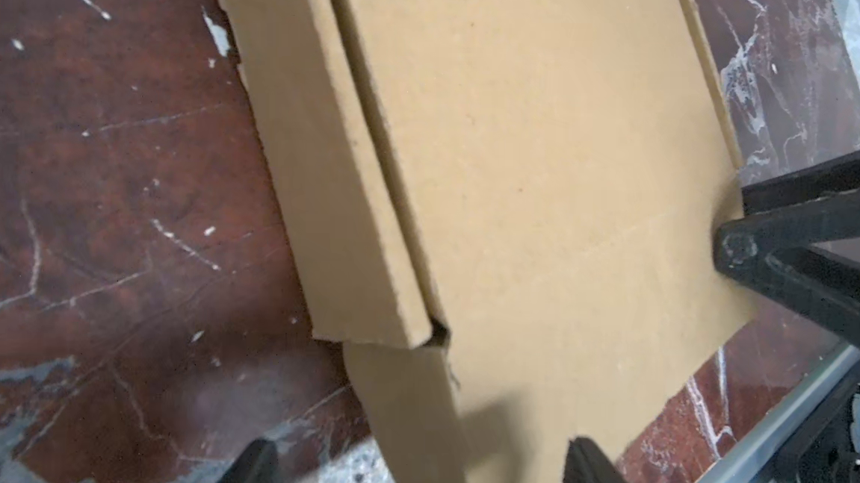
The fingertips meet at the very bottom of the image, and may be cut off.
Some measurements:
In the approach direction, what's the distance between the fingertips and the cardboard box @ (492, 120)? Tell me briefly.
The cardboard box is 4.7 cm ahead.
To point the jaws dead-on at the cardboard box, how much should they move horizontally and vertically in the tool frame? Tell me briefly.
The move is 1.6 cm right and 4.7 cm up.
